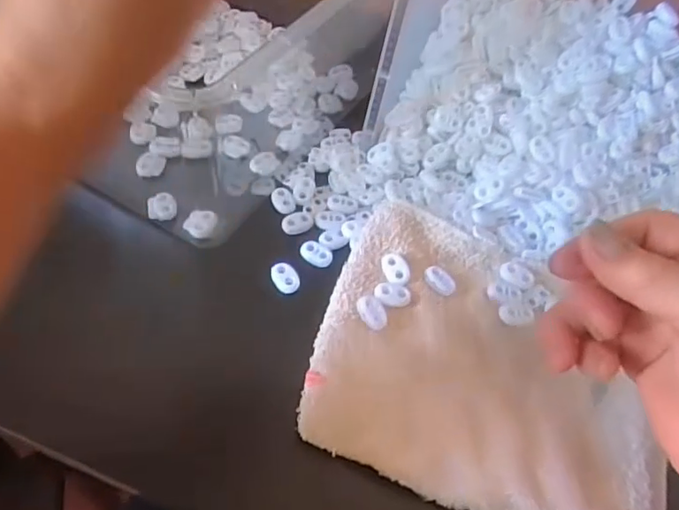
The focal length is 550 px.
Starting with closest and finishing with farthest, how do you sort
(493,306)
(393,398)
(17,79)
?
(17,79) < (393,398) < (493,306)

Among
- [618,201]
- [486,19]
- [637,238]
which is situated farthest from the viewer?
[486,19]

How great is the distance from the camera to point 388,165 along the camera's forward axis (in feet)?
1.34

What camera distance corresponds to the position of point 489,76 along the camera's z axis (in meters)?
0.43

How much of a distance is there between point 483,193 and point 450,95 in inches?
3.38

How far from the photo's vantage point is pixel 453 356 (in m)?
0.33

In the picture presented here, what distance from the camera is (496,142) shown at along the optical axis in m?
0.42

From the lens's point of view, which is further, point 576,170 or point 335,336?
point 576,170

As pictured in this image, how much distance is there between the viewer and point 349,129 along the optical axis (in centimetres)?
45.6

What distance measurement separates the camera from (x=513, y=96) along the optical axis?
430 millimetres

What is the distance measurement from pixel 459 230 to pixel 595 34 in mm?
195

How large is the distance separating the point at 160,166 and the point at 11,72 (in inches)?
10.93

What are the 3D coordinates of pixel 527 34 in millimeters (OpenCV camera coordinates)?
(143, -169, 429)

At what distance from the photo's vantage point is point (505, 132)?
42.2 cm

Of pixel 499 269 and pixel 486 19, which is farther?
pixel 486 19

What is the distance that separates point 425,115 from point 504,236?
0.385 ft

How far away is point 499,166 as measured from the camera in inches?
15.80

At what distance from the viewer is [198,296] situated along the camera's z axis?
39.7 cm

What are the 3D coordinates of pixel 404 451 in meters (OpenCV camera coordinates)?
(0.033, 0.101, 0.286)

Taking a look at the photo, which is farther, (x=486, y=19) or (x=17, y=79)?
(x=486, y=19)

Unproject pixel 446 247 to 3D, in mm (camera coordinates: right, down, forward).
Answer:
(71, -5, 368)

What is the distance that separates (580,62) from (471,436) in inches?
11.44

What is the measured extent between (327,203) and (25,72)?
27.2 cm
